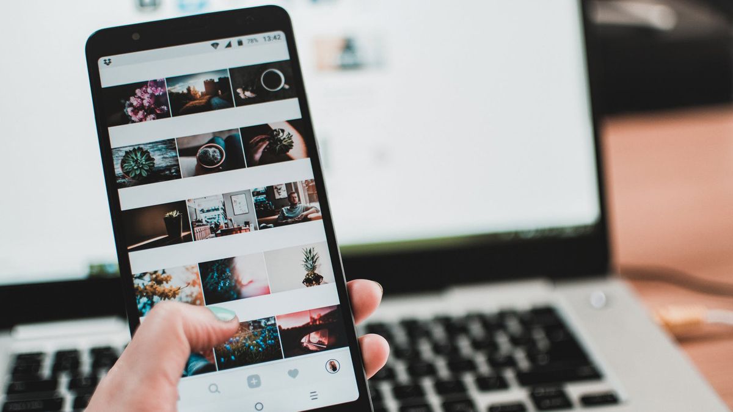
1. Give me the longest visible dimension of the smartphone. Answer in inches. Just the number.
6.3
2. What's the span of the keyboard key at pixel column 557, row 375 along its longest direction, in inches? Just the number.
1.4
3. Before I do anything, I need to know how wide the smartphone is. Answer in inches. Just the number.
3.4
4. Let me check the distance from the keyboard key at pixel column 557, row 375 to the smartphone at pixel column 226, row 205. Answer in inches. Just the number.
6.2
